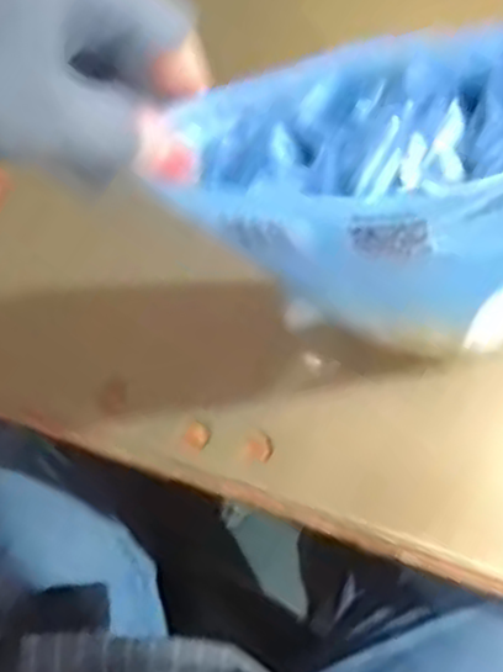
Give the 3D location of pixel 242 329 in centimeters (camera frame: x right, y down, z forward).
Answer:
(-0.5, -0.4, 50.8)

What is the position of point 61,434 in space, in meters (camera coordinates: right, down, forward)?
(-0.101, 0.052, 0.498)

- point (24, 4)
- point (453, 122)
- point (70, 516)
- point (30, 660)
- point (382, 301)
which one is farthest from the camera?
point (70, 516)

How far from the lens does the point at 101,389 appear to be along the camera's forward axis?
0.502 m

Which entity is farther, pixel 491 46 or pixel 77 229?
pixel 77 229

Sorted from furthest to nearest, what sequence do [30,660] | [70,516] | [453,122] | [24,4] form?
[70,516] > [30,660] > [453,122] > [24,4]

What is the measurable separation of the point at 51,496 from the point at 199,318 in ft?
0.477

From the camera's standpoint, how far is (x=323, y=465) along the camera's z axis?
1.650 feet

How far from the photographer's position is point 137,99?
27.5 centimetres

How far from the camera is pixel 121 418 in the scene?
0.501m

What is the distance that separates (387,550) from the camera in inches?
19.39

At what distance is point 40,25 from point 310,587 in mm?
792

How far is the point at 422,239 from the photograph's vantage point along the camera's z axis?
11.32 inches

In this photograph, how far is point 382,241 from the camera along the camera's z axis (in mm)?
287

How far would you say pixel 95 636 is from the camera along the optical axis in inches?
19.36

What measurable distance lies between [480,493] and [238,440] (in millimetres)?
128

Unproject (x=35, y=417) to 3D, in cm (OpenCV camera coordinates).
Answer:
(-11.5, 4.3, 49.9)

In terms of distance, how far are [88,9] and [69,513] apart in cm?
37.2

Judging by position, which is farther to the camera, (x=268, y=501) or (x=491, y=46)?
(x=268, y=501)

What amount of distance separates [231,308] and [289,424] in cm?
6.9

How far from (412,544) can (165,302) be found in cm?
17.8

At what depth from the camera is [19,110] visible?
0.238 metres

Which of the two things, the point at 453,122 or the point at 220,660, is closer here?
the point at 453,122
